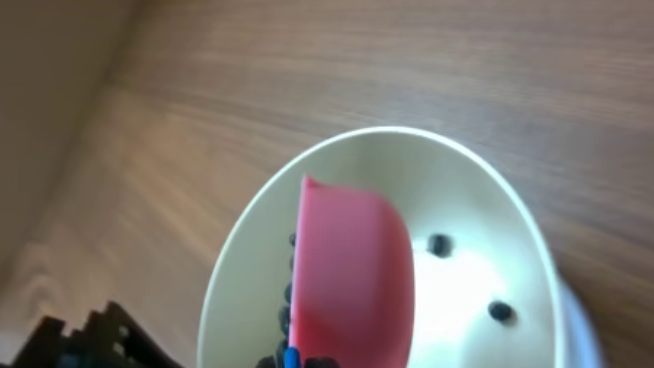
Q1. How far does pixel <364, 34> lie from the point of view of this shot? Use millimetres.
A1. 389 millimetres.

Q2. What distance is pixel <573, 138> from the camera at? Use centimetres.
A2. 25.2 centimetres.

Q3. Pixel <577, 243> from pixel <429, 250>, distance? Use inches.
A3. 2.8 inches.

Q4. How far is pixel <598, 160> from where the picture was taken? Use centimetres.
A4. 24.1 centimetres.

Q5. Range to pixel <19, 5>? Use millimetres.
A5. 683 millimetres.

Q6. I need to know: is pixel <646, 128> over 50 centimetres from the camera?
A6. No.

